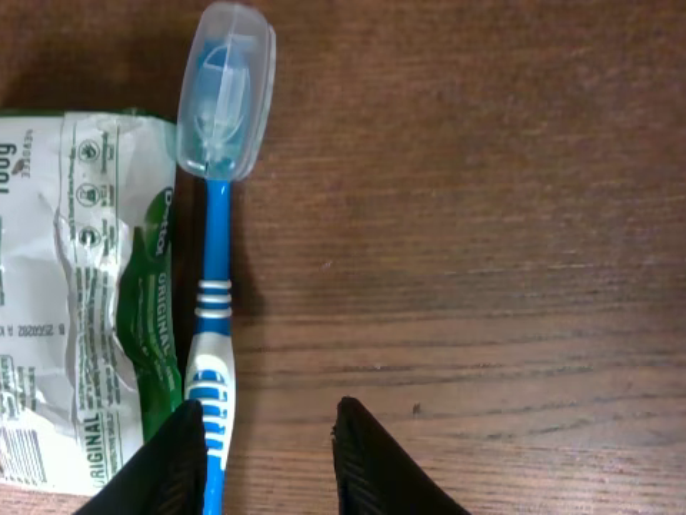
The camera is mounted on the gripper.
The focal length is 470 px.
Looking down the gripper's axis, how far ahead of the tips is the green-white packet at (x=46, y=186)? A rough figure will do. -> 0.02 m.
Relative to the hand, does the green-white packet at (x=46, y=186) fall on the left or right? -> Left.
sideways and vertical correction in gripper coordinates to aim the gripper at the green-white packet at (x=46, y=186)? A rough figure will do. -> 0.05 m to the left and 0.04 m up.
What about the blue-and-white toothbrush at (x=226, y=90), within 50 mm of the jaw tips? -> No.
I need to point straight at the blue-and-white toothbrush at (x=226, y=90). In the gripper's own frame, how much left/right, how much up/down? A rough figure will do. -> 0.01 m to the left and 0.06 m up.
